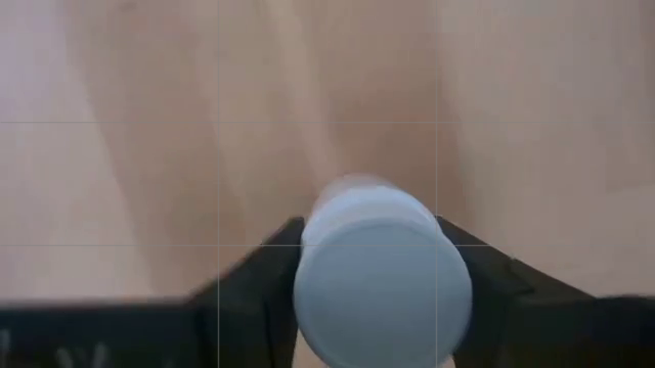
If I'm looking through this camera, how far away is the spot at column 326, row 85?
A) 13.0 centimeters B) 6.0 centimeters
A
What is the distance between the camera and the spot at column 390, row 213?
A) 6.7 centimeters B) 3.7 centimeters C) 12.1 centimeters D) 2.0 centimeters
A
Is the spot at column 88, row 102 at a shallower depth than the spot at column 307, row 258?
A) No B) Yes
A
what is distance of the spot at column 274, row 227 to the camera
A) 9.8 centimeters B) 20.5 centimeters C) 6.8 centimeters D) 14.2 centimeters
D
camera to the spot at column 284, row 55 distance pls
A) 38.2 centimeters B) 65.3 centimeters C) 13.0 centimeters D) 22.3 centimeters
C
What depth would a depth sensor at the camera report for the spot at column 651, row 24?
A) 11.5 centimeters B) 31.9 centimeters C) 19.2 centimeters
A
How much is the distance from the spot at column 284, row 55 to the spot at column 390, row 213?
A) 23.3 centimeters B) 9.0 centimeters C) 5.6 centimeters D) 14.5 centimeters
B
